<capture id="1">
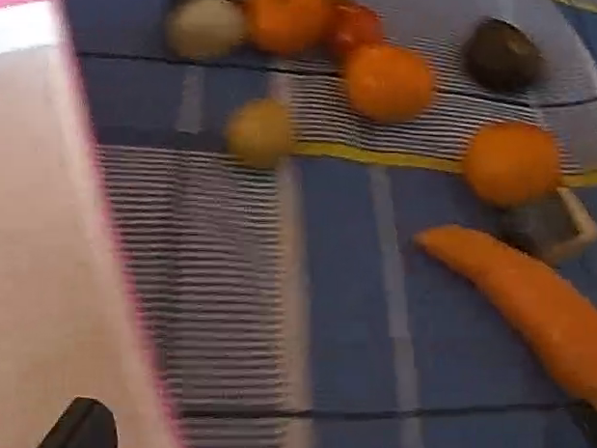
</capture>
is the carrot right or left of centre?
right
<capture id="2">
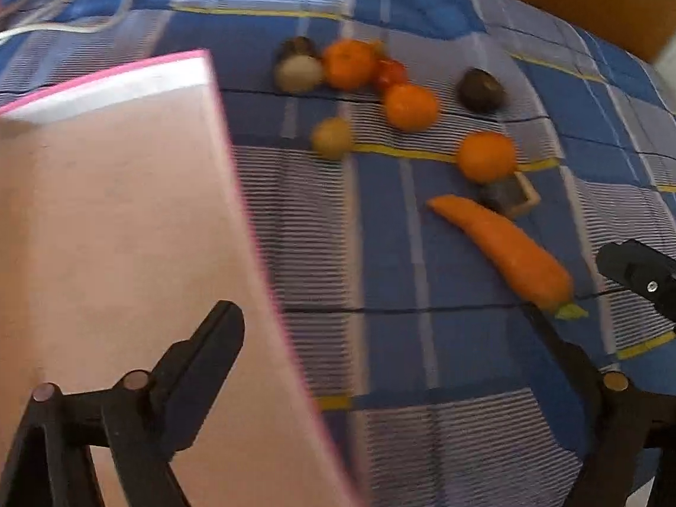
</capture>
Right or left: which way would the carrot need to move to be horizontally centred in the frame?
left
